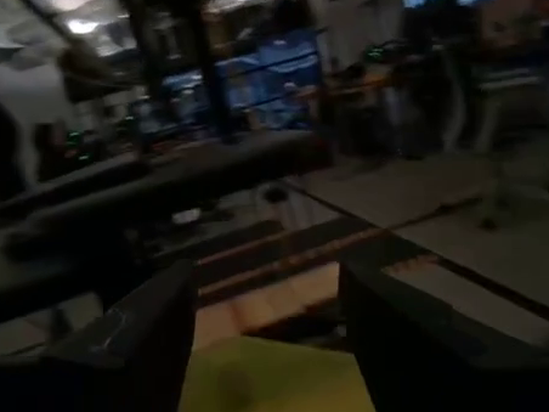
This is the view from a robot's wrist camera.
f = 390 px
| depth of the surface at [504, 9] (m) | 4.14 |
| the surface at [267, 45] distance from viewpoint (m) | 4.89 |
| the surface at [505, 311] ↔ the surface at [413, 261] distance (m) | 0.58 |
